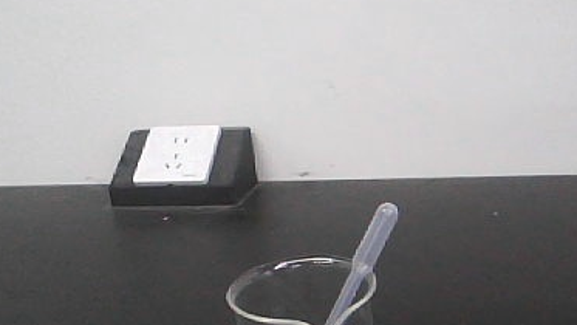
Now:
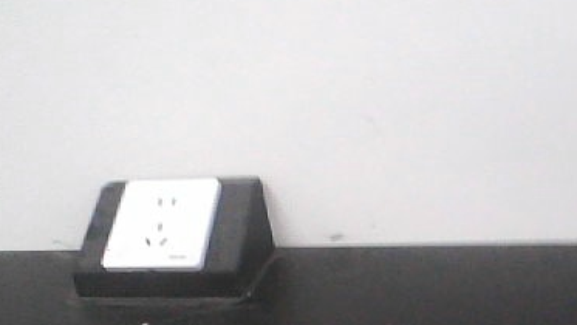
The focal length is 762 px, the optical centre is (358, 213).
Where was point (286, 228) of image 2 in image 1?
[267, 166]
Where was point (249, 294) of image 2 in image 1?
[241, 203]
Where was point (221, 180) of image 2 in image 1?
[221, 127]
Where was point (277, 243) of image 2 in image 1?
[260, 177]
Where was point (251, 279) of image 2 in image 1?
[242, 195]
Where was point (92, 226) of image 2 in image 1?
[123, 157]
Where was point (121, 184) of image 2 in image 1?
[146, 130]
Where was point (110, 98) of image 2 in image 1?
[141, 64]
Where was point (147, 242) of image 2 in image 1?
[167, 166]
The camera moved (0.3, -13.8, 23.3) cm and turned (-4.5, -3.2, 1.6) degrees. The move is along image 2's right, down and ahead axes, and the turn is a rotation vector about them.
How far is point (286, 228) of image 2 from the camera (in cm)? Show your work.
In image 1: (267, 166)
Lens distortion: small
With the camera's turn undone = (267, 166) rotated by (4.5, 3.2, -1.6) degrees = (307, 108)
Shift in y = 108 - 228 = -120 px
Pixels from centre = 108 - 213 = -105 px
Depth = (focal length × move down - pixels from centre × move ahead) / shift = (762 × (-13.8) - (-105) × 23.3) / (-120) = (-10515.6 - (-2446.5)) / (-120) = -8069.1 / (-120) = 67.2 cm
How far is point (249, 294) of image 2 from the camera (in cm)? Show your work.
In image 1: (241, 203)
Lens distortion: small
With the camera's turn undone = (241, 203) rotated by (4.5, 3.2, -1.6) degrees = (283, 146)
Shift in y = 146 - 294 = -148 px
Pixels from centre = 146 - 213 = -67 px
Depth = (focal length × move down - pixels from centre × move ahead) / shift = (762 × (-13.8) - (-67) × 23.3) / (-148) = (-10515.6 - (-1561.1)) / (-148) = -8954.5 / (-148) = 60.5 cm
